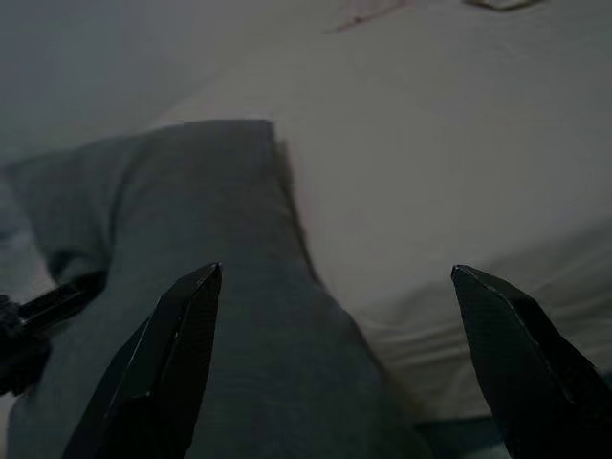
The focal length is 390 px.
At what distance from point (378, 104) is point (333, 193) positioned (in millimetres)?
173

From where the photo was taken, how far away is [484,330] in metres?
0.095

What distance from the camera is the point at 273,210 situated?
389 millimetres

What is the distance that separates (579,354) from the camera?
7.4cm

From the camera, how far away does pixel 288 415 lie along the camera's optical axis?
206mm

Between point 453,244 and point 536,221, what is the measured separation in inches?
2.48

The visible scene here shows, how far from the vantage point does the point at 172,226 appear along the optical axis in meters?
0.348

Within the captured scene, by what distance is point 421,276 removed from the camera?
0.311m

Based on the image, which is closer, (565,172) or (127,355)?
(127,355)

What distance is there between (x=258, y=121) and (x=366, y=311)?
27.8 cm

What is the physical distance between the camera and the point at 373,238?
0.357 metres

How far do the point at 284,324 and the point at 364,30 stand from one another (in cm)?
70.0

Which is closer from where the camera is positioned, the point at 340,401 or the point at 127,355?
the point at 127,355

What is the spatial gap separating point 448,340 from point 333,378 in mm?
119

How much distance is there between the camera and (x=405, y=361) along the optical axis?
0.323 metres

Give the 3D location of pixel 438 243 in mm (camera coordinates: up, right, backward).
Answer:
(-17, 110, -323)

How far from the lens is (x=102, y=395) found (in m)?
0.067

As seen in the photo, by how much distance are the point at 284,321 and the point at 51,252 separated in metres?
0.271

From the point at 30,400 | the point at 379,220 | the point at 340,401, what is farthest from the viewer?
the point at 379,220

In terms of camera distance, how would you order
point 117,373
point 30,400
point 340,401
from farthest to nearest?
point 30,400, point 340,401, point 117,373

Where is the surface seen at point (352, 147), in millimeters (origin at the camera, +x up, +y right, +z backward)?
(91, 57, -474)

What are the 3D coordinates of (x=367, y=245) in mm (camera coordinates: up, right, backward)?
(-20, 56, -353)

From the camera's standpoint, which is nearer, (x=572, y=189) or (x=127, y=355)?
(x=127, y=355)
